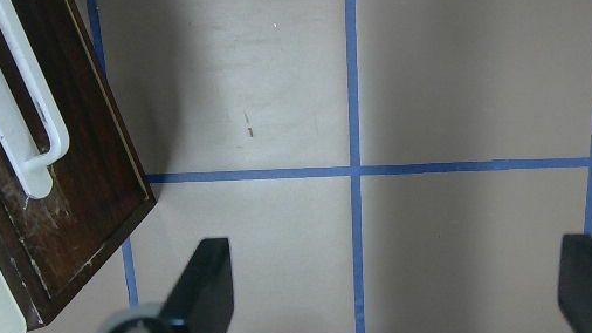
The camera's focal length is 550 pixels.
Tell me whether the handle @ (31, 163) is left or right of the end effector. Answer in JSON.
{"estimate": "left"}
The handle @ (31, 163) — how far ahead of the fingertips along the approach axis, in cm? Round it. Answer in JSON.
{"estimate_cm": 19}
